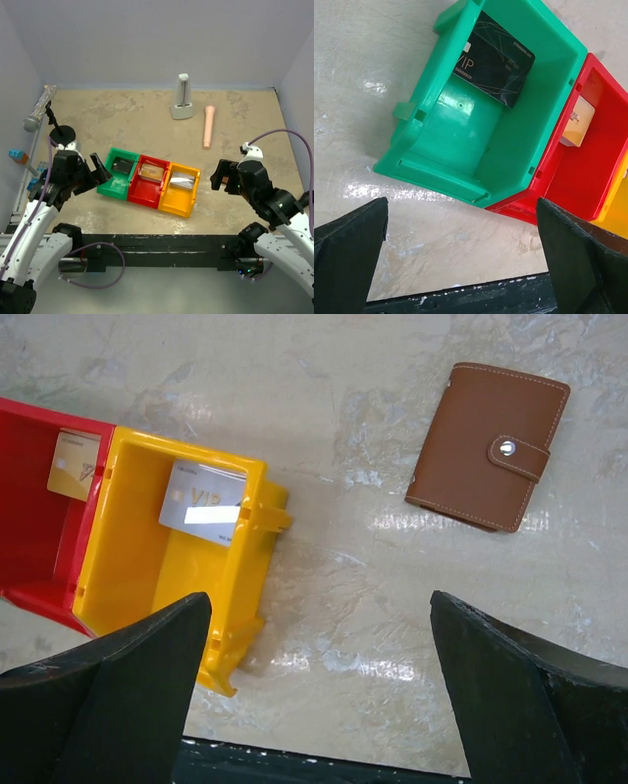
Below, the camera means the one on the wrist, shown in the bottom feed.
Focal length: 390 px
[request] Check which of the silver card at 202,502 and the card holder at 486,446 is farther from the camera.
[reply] the silver card
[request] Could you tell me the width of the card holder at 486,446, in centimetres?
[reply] 8.1 cm
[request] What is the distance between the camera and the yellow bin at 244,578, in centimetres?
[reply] 26.9 cm
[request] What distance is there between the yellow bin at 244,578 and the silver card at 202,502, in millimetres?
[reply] 79 mm
